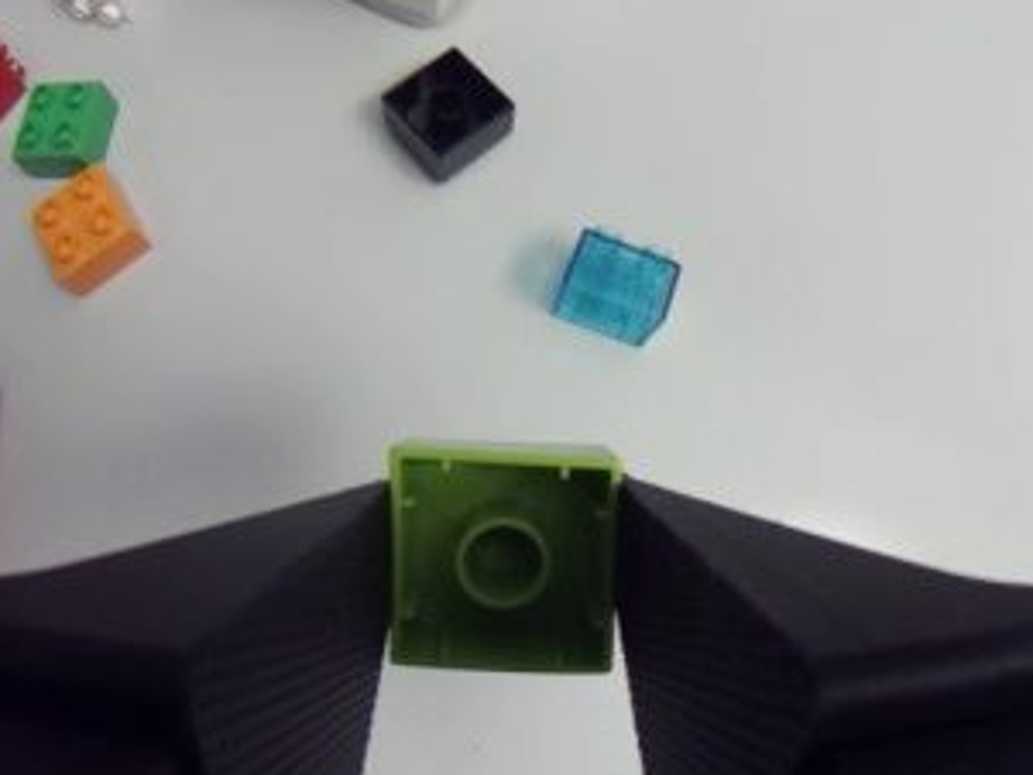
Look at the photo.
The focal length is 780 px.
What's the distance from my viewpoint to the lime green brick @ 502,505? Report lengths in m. 0.098 metres.
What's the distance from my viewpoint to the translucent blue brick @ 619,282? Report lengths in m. 0.224 metres.
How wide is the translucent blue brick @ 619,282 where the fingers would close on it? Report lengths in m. 0.031 metres.
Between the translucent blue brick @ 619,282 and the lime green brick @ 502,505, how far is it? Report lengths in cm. 13.3 centimetres.
